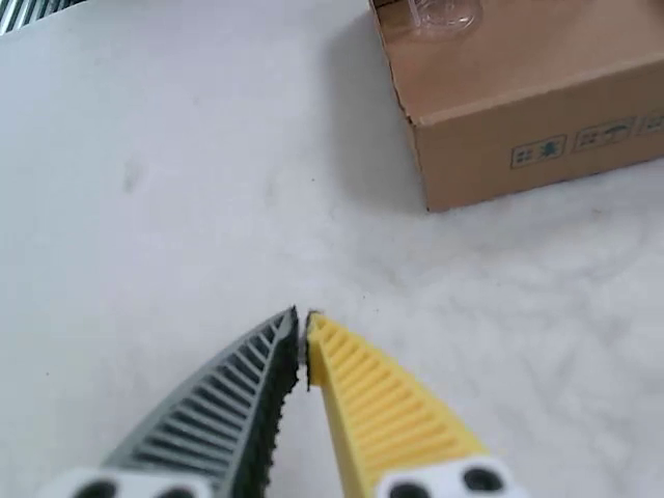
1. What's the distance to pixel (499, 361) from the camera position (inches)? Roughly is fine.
6 in.
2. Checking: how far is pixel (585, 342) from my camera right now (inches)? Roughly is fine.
6 in.
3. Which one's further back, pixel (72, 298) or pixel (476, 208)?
Pixel (72, 298).
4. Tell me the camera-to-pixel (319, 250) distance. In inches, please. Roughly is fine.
8 in.
